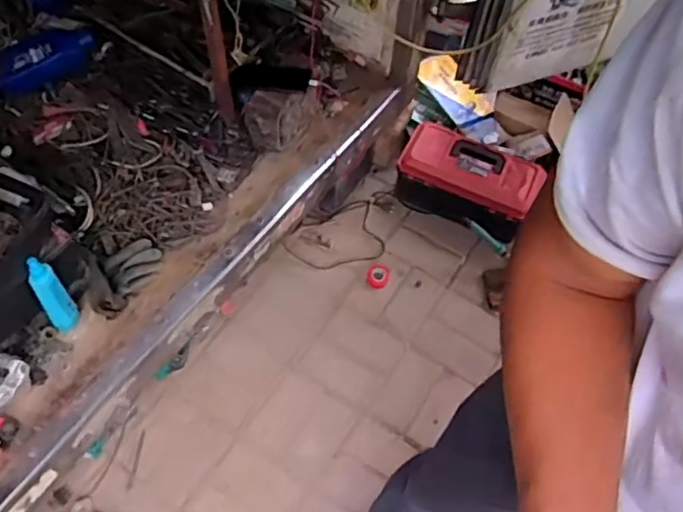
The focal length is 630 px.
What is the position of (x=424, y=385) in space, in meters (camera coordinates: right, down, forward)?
(0.196, 0.305, 1.475)

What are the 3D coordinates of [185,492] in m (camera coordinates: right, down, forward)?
(-0.328, 0.497, 1.319)

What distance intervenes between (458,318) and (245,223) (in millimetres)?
589

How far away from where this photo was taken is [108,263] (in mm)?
1220

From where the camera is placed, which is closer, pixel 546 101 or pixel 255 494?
pixel 255 494

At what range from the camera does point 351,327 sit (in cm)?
154.3

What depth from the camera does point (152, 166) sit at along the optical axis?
1385mm

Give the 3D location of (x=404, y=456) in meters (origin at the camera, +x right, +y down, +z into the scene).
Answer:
(0.138, 0.441, 1.383)

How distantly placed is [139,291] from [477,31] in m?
0.999

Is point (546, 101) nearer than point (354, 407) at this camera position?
No

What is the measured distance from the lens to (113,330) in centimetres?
115.9

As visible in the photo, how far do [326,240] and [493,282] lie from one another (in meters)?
0.457

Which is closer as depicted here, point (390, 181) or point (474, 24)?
point (474, 24)

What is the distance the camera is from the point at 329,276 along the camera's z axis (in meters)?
1.675

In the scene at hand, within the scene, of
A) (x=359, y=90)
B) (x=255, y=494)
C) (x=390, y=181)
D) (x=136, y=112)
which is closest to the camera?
(x=255, y=494)

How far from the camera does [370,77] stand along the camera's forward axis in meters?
1.686

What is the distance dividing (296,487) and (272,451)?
9.1 centimetres

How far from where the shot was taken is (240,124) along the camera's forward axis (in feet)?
4.837

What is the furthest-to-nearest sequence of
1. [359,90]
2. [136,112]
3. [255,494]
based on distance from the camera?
[359,90]
[136,112]
[255,494]

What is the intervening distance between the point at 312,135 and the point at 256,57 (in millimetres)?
216

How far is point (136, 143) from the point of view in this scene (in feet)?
4.596

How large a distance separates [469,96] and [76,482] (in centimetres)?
145.4

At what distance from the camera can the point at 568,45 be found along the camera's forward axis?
5.066 feet
